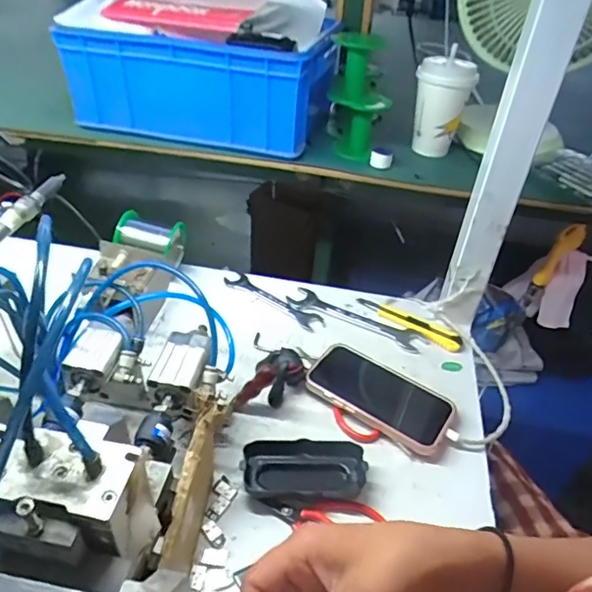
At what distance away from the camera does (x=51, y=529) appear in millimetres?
253

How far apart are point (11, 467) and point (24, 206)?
1.239 ft

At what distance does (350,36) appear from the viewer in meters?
0.653

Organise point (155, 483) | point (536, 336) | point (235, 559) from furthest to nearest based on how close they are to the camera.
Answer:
point (536, 336) → point (235, 559) → point (155, 483)

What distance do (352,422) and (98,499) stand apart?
310 mm

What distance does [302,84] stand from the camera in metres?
0.624

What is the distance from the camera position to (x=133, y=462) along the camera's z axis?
27.5 centimetres

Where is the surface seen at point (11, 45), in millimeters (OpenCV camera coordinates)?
(-874, -770, 1581)

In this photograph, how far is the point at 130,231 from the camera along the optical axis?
65.9 centimetres

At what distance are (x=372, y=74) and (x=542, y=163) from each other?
0.288m

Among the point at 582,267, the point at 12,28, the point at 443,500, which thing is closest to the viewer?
the point at 443,500

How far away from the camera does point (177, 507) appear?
0.348 m

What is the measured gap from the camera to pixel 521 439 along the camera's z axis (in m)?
1.105

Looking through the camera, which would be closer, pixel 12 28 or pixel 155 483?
pixel 155 483

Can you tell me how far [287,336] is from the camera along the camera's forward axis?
624mm

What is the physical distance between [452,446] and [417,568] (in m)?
0.257

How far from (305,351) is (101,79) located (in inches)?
17.28

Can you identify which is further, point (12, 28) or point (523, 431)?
point (12, 28)

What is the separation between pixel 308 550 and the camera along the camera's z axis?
283mm

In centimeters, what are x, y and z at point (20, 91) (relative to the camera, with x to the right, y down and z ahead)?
(-88.2, -65.5, 164.7)

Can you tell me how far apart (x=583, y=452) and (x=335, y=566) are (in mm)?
1049

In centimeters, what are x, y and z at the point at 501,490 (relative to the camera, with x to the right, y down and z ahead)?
(23.7, 22.4, 59.4)

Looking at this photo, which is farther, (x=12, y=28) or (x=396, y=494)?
(x=12, y=28)
